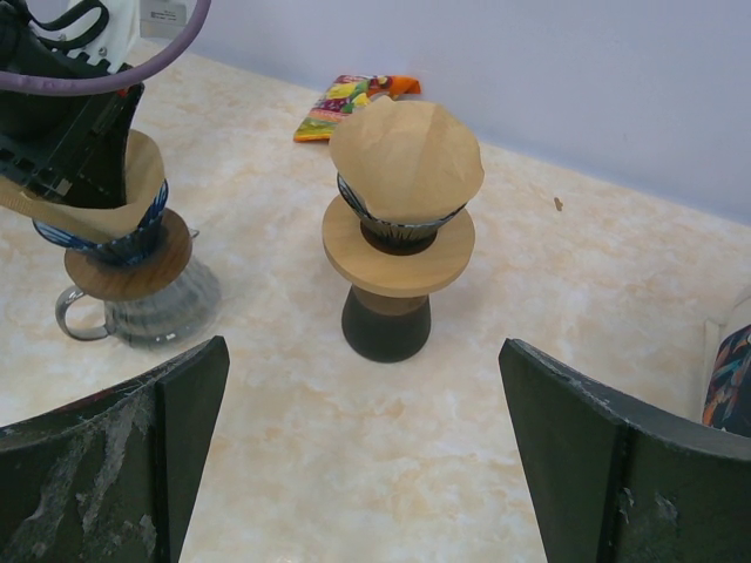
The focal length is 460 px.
> distance gripper fingertips→the round wooden collar at (384, 275)? A rough figure will do. Tell me briefly.
Looks like 0.19 m.
> What's the remaining forward stroke to the tan paper filter at (405, 155)? A rough figure will do. Tell me briefly.
About 0.18 m along the axis.
> Side of the tan paper filter at (405, 155) with respect to the end effector: left or right? Tell me briefly.
My answer: right.
